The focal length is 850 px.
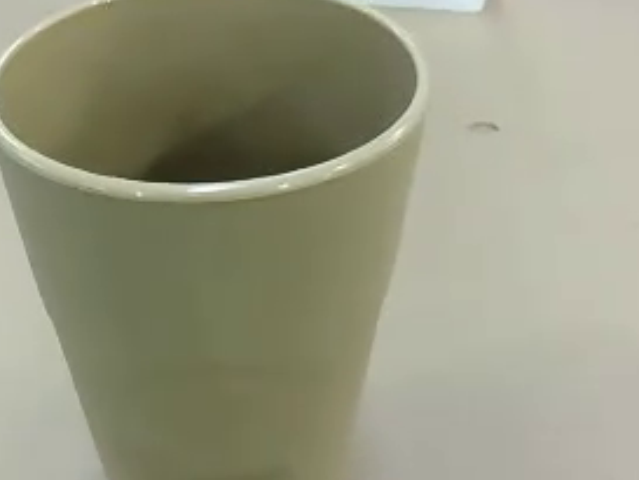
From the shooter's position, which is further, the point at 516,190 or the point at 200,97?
the point at 516,190

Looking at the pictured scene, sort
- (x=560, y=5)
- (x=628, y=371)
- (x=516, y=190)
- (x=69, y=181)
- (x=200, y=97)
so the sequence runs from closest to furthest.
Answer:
(x=69, y=181)
(x=200, y=97)
(x=628, y=371)
(x=516, y=190)
(x=560, y=5)

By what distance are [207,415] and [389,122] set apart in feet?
0.23

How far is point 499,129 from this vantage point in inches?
17.53

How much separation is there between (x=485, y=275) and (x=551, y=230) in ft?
0.16

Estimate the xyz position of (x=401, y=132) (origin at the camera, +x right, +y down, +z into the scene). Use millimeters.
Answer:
(14, -18, 146)

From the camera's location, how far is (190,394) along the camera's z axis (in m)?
0.16

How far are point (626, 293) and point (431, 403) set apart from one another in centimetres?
11.0

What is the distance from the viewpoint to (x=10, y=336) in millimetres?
316

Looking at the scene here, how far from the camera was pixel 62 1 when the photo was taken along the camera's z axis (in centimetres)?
56.4

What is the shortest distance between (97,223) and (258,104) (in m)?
0.08

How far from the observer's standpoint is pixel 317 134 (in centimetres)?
20.4

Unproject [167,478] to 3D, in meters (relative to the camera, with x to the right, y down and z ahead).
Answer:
(-0.035, 0.055, 0.191)

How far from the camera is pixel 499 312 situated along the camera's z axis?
33.9 centimetres

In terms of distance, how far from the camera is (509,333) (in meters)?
0.33

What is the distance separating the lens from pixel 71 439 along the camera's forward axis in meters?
0.28

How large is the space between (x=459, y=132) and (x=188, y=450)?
29.9 centimetres

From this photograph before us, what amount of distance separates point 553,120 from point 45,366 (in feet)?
0.98

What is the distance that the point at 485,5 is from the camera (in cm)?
57.3

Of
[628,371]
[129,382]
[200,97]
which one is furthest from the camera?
[628,371]

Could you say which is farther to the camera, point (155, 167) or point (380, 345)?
point (380, 345)

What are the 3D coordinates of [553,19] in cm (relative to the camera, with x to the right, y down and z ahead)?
(16.3, -15.1, 56.1)

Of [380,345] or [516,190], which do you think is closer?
[380,345]
